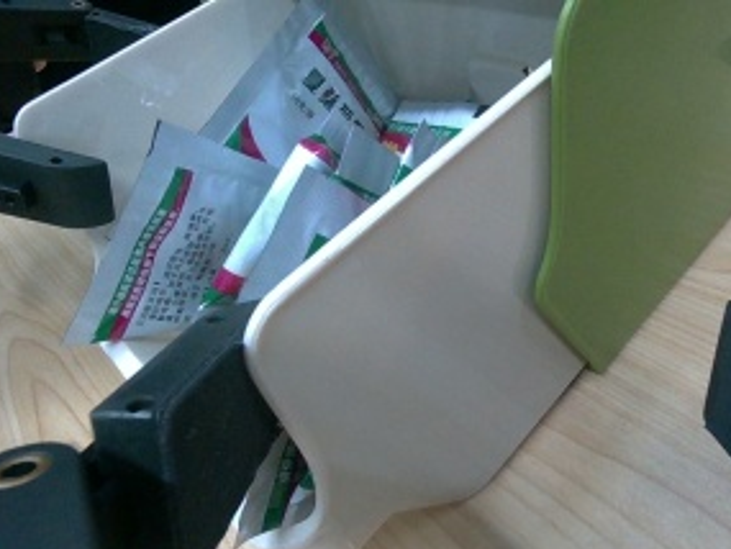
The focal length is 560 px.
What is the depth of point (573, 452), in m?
0.17
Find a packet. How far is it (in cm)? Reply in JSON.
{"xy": [201, 185], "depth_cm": 16.4}
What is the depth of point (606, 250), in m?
0.15
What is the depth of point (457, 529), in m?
0.17
